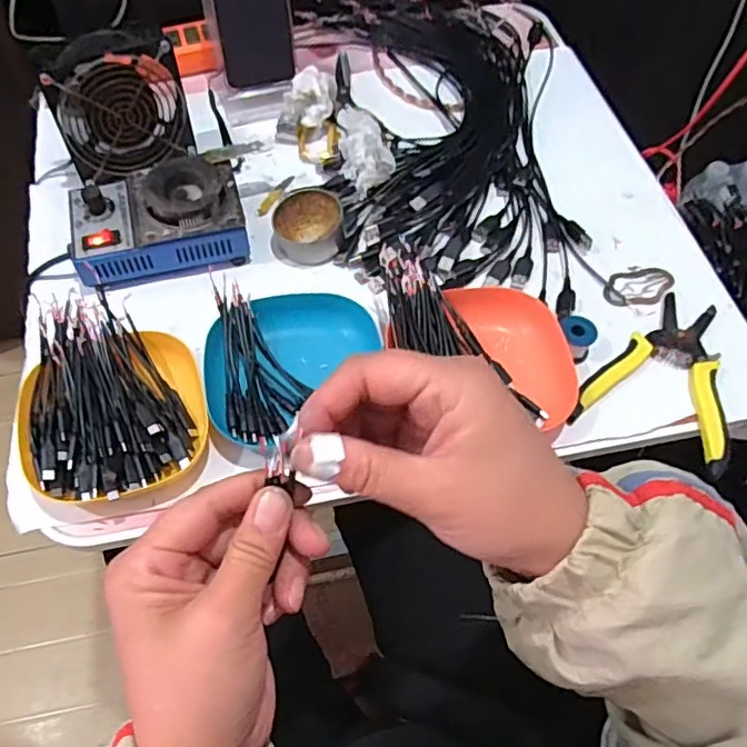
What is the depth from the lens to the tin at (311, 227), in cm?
57.7
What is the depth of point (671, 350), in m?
0.493
